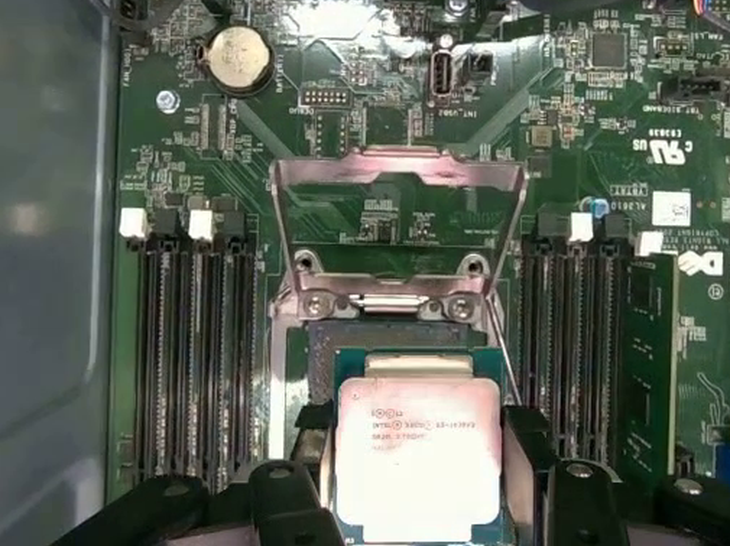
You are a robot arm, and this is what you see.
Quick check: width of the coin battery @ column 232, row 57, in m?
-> 0.021 m
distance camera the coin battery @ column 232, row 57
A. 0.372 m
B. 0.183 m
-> B.
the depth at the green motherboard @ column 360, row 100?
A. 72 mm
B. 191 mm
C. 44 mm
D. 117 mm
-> B.
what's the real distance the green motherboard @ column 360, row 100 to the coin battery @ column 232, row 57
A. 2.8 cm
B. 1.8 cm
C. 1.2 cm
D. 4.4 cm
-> D.
